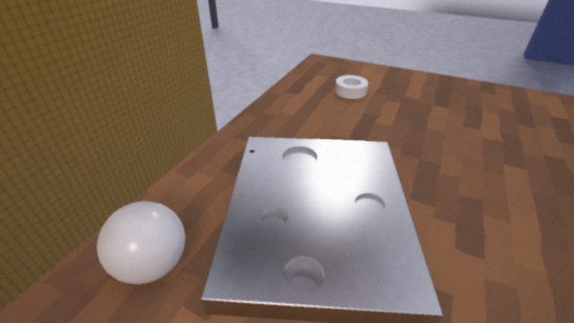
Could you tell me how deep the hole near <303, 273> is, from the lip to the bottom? About 0.9 centimetres.
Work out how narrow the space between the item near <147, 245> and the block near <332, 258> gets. About 2.7 centimetres.
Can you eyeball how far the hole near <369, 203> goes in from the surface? About 0.4 centimetres.
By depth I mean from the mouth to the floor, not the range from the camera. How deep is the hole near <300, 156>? About 0.6 centimetres.
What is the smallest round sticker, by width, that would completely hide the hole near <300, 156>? About 4.3 centimetres.
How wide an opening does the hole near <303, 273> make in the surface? About 3.3 centimetres.
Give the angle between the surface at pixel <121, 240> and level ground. About 36°.
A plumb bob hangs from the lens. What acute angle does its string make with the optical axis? About 52°.
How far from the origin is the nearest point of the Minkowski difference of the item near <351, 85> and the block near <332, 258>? About 16.5 centimetres.
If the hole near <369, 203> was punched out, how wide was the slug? About 3.0 centimetres.
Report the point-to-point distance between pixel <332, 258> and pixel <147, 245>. About 14.6 centimetres.
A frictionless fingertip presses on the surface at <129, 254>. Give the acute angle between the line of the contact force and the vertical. About 54°.
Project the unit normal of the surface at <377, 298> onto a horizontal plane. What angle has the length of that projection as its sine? About 0°.
